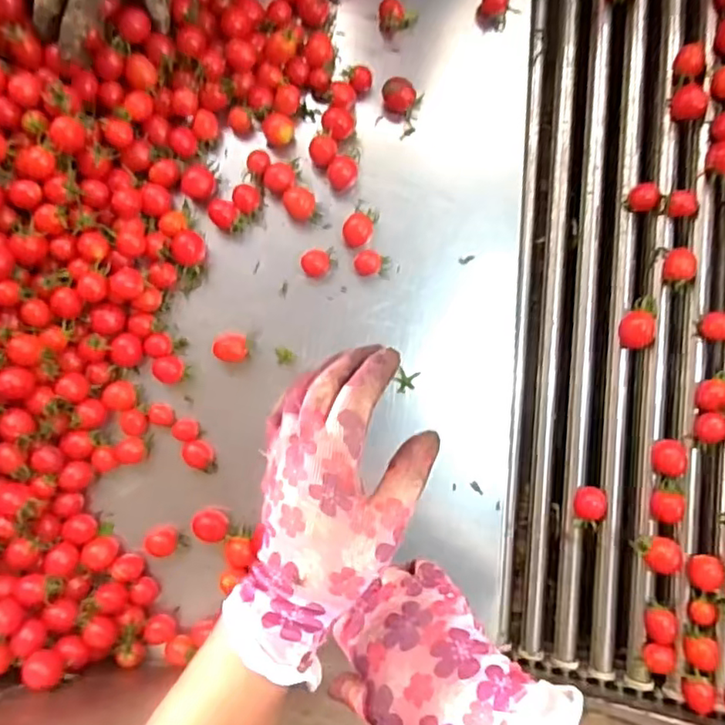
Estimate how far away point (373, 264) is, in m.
0.563
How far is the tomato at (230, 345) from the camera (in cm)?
56.8
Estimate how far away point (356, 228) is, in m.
0.560
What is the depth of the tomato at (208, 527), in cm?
56.1
